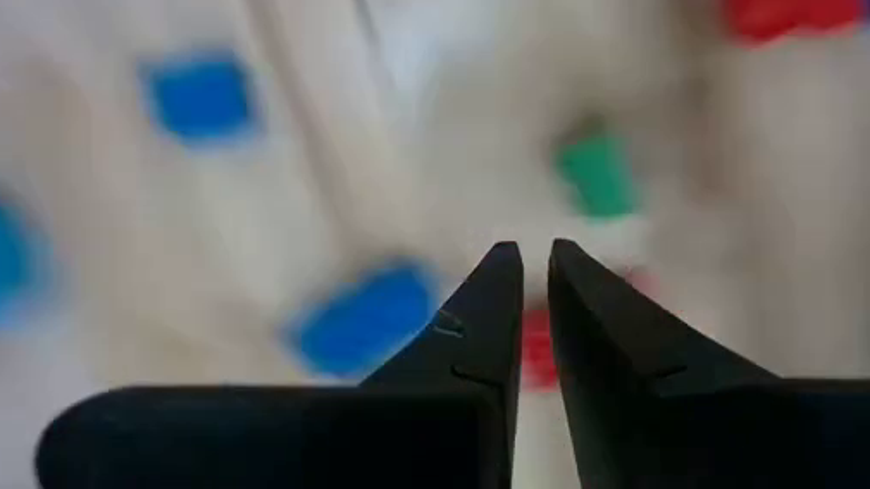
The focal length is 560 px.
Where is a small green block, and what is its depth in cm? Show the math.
Pixel: (591, 162)
Endpoints: (583, 136), (609, 218)
Size in the image = sqrt((609 - 583)^2 + (218 - 136)^2) = 86 px
True size ≈ 3.2 cm
Depth = focal length * true size / size in the image = 560 * 3.2 / 86 = 20.8 cm
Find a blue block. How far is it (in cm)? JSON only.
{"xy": [197, 81], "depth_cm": 22.2}
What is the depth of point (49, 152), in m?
0.253
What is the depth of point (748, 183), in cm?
23.4
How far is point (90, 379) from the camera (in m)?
0.284
